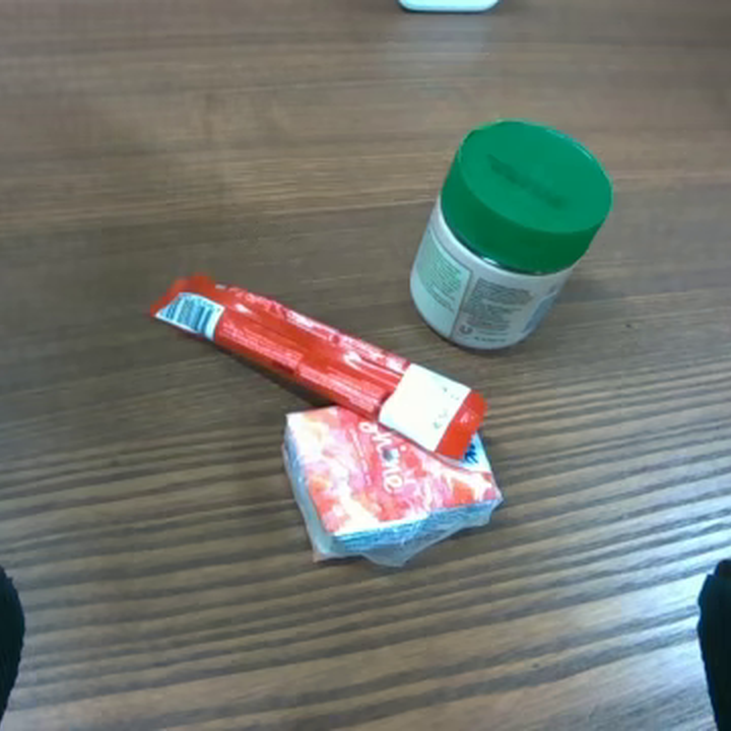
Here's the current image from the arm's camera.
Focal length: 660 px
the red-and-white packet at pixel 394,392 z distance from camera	25.2 centimetres
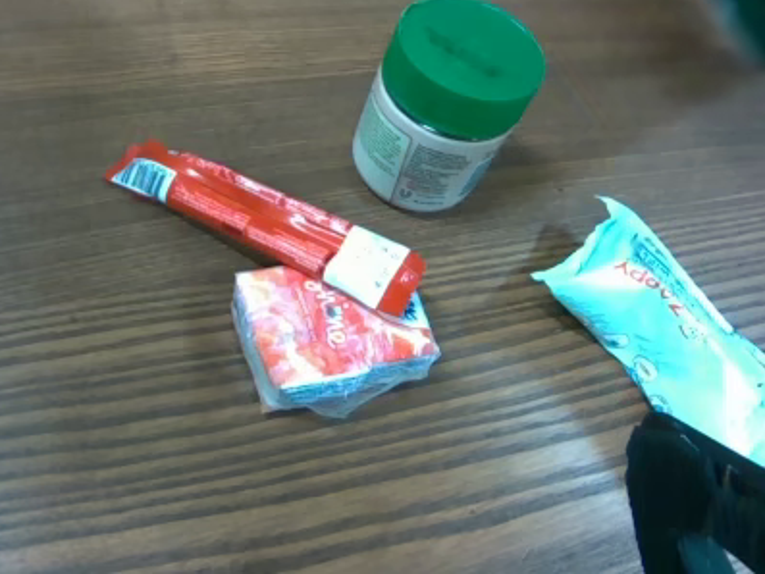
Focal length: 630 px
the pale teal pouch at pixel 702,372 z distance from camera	27.0 centimetres
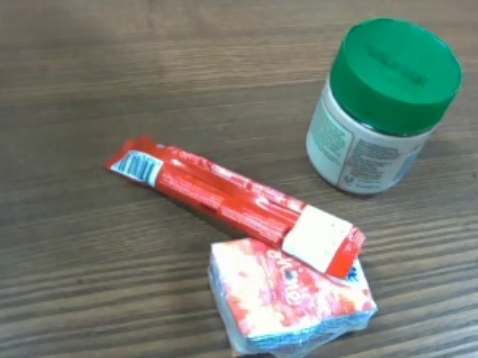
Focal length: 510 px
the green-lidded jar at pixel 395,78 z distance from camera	25.5 centimetres
